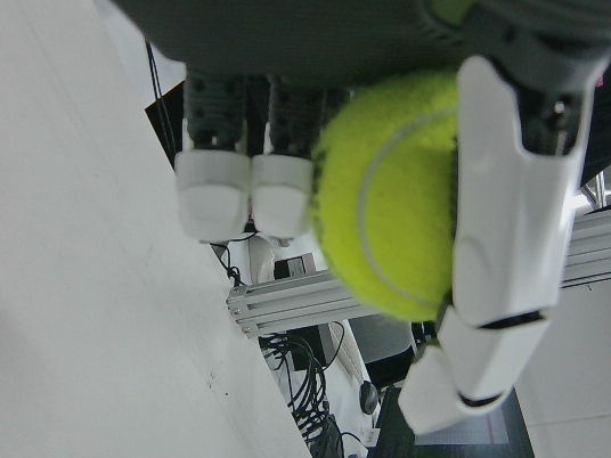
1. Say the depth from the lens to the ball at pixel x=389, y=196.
10.6 cm
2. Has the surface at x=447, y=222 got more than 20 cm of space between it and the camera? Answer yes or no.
No
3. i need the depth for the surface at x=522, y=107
7.7 cm
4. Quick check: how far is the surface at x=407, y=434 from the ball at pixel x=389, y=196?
120.5 cm
